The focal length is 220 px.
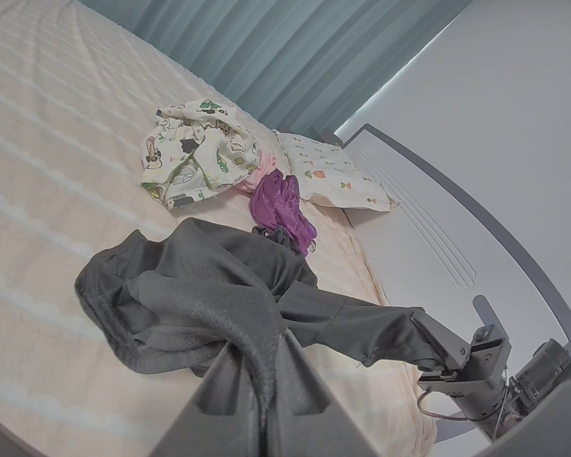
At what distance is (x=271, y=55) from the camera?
4.047 ft

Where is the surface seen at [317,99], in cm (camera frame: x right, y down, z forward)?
(25.3, -95.9, 148.9)

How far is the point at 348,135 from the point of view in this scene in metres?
1.450

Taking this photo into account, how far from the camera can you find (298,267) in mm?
370

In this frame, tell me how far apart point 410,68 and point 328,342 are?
6.016 ft

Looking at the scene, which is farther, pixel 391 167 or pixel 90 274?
pixel 391 167

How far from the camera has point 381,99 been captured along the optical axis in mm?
1348

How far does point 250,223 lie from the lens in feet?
1.503

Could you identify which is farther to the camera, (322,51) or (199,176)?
(322,51)

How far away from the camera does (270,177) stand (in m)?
0.534

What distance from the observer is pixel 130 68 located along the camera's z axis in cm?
48.9

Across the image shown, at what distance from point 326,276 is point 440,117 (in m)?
0.979

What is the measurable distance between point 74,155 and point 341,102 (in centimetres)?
172.9

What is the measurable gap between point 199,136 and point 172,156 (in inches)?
4.28

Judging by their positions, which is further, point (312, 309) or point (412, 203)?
point (412, 203)

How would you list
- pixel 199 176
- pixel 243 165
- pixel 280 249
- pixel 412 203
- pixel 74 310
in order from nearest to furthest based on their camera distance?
pixel 74 310 < pixel 199 176 < pixel 280 249 < pixel 243 165 < pixel 412 203

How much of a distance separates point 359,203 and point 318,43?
47.77 inches

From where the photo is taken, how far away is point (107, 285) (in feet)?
0.513

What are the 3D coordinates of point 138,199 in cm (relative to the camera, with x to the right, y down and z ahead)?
(-21.0, -4.0, 27.3)

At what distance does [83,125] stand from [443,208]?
999mm

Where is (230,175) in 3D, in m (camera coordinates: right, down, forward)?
(-0.098, -0.094, 0.378)

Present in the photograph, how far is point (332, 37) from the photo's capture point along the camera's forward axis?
1185 millimetres

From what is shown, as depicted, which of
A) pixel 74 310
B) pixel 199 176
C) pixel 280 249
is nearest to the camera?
pixel 74 310
